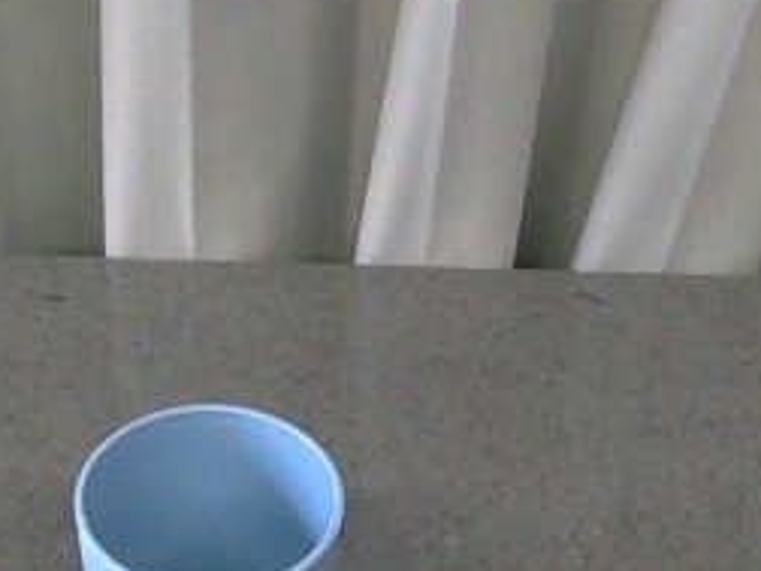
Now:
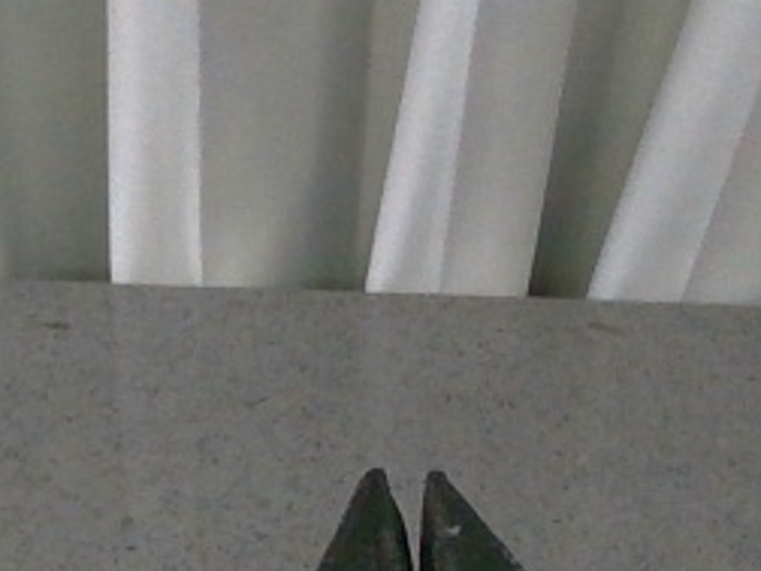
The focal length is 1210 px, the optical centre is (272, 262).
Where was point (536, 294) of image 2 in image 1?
[521, 265]
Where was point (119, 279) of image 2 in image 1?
[113, 253]
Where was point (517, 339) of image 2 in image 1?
[503, 309]
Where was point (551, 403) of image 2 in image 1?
[535, 369]
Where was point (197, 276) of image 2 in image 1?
[190, 249]
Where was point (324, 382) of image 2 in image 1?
[314, 350]
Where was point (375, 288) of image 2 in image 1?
[365, 260]
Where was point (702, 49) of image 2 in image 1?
[680, 23]
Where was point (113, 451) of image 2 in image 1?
[108, 417]
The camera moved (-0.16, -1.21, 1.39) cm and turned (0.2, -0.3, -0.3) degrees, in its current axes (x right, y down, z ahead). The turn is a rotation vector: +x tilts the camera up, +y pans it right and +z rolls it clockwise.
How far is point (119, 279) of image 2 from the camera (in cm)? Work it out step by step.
In image 1: (113, 253)
Lens distortion: small
With the camera's turn undone = (113, 253) rotated by (-0.2, 0.3, 0.3) degrees = (119, 256)
Shift in y = 256 - 279 = -23 px
Pixels from centre = 256 - 262 = -6 px
Depth = (focal length * move down - pixels from centre * move ahead) / shift = (1210 * (-1.21) - (-6) * 1.39) / (-23) = (-1464.1 - (-8.34)) / (-23) = -1455.76 / (-23) = 63.3 cm
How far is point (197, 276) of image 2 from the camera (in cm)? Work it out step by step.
In image 1: (190, 249)
Lens distortion: small
With the camera's turn undone = (190, 249) rotated by (-0.2, 0.3, 0.3) degrees = (196, 253)
Shift in y = 253 - 276 = -23 px
Pixels from centre = 253 - 262 = -9 px
Depth = (focal length * move down - pixels from centre * move ahead) / shift = (1210 * (-1.21) - (-9) * 1.39) / (-23) = (-1464.1 - (-12.51)) / (-23) = -1451.59 / (-23) = 63.1 cm
